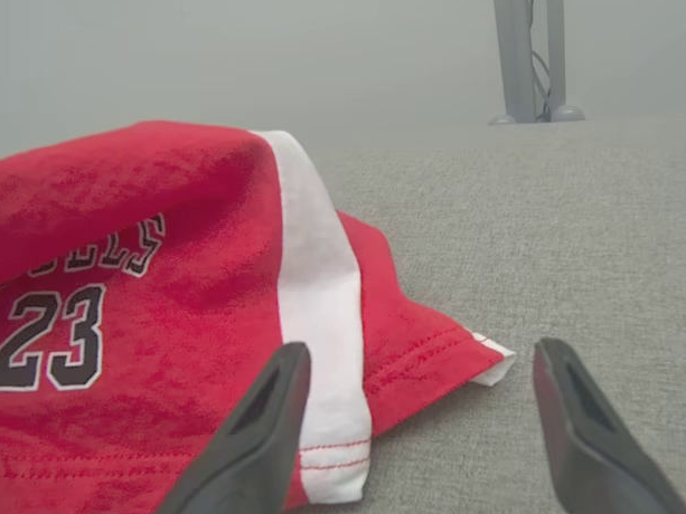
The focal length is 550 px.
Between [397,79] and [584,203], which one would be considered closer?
[584,203]

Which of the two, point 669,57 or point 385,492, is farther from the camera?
point 669,57

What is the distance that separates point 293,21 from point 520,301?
57.5 centimetres

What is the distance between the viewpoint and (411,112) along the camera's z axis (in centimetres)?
70.0

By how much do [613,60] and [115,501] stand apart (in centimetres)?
62.8

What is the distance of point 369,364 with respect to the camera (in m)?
0.17

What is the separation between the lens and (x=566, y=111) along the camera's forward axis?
63.9cm

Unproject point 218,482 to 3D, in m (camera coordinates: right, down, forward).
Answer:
(-0.017, 0.030, 0.074)

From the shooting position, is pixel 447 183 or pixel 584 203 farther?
pixel 447 183

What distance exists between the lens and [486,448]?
0.16m

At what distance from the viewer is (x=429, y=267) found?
236 millimetres

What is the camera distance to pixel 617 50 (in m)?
0.58

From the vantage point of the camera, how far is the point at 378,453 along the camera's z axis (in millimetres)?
168

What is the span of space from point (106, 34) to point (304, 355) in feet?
2.64

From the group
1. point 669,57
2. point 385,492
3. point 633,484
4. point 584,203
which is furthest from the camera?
point 669,57

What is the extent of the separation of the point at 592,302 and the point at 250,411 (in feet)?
0.49

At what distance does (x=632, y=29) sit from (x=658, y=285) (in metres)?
0.48

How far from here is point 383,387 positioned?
0.538ft

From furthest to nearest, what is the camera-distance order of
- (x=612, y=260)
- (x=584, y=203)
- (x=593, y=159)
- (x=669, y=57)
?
(x=669, y=57)
(x=593, y=159)
(x=584, y=203)
(x=612, y=260)

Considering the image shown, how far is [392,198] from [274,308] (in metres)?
0.14

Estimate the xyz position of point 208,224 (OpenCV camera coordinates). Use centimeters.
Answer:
(-3.9, -0.9, 17.1)

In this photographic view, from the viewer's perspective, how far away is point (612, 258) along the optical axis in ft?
0.69

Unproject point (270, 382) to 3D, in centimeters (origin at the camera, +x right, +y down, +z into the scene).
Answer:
(-1.2, 2.1, 9.4)
